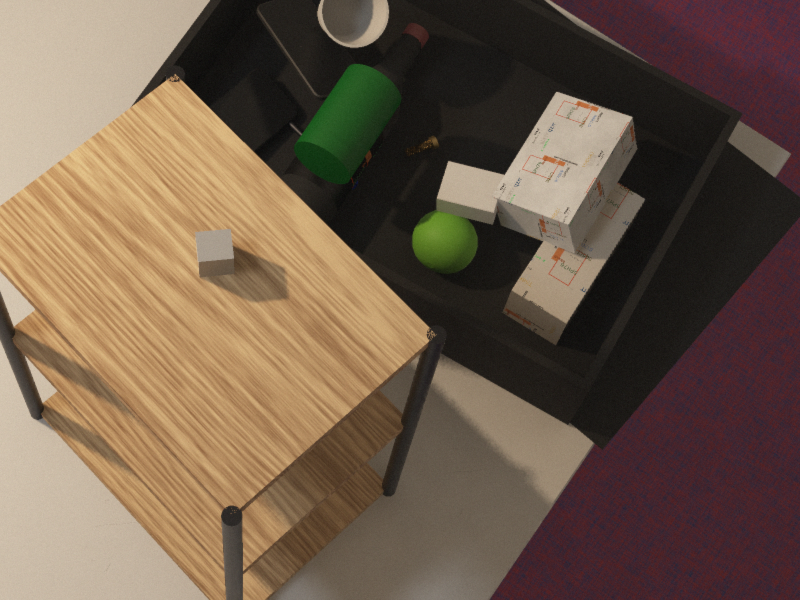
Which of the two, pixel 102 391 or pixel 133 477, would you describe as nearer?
pixel 102 391

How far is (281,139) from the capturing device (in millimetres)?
1924

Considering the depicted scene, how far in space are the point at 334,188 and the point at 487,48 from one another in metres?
0.312

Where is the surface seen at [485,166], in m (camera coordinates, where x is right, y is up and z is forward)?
(0.104, 0.162, 1.935)

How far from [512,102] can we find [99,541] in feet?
2.391

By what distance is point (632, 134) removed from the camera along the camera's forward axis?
1835mm

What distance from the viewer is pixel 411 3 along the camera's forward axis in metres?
2.010

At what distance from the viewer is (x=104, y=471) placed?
5.714 feet

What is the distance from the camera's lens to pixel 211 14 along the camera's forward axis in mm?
1847

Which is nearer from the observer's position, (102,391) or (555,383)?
(102,391)

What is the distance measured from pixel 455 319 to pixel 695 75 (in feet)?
4.511

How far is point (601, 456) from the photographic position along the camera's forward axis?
2.655 metres

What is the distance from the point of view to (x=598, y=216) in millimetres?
1844

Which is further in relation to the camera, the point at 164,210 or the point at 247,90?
the point at 247,90

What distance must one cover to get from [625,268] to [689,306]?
3.46 inches

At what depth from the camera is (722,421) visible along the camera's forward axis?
8.849 ft

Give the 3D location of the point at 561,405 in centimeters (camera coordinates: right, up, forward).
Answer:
(18.1, -11.8, 178.5)
